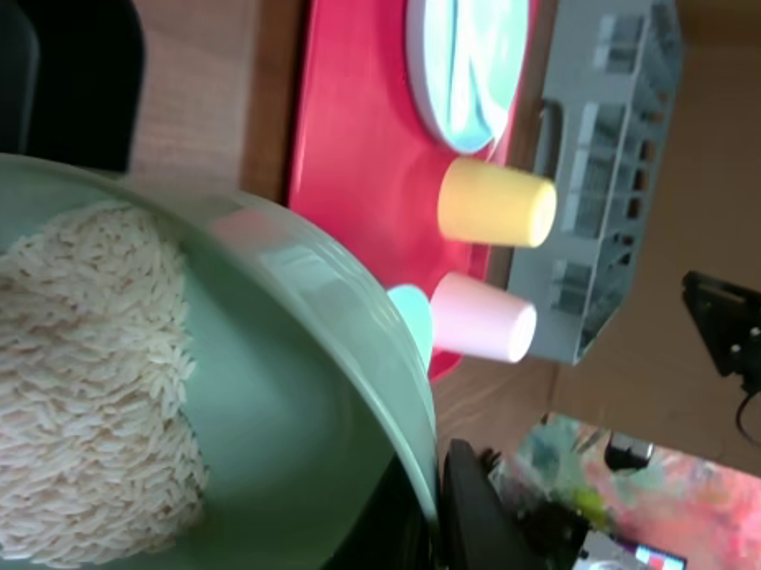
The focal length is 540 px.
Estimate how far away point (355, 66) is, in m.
0.314
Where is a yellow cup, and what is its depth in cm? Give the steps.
Position in the image: (495, 199)
Edge pixels: (439, 195), (554, 214)
Apparent size = sqrt((554 - 439)**2 + (214 - 195)**2) = 117 px
Physical size ~ 9.5 cm
Distance from the camera = focal length * physical size / apparent size = 540 * 9.5 / 117 = 43.8 cm
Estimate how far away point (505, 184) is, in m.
0.426
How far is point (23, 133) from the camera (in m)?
0.171
